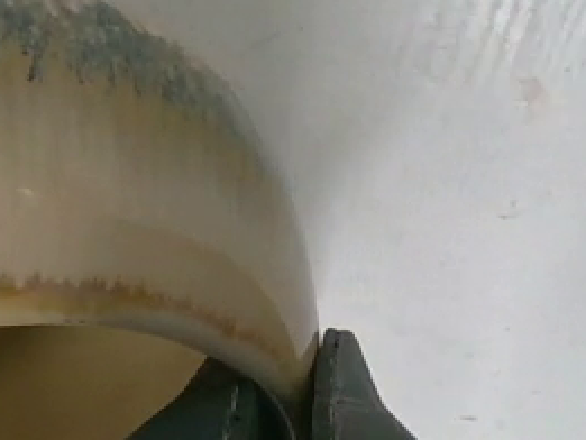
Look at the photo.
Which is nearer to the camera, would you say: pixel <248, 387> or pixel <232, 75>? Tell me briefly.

Pixel <248, 387> is closer.

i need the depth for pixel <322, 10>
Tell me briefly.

Looks like 7.6 in.

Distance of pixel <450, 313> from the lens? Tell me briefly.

9.4 in from the camera.

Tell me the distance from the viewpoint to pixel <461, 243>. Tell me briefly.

Looks like 8.9 in.

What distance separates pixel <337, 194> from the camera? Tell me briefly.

Estimated at 8.7 in.

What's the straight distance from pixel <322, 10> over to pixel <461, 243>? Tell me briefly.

Estimated: 2.8 in.

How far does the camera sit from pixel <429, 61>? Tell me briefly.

Somewhere near 7.8 in.

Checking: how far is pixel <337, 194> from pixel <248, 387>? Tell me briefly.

I'd say 4.4 in.

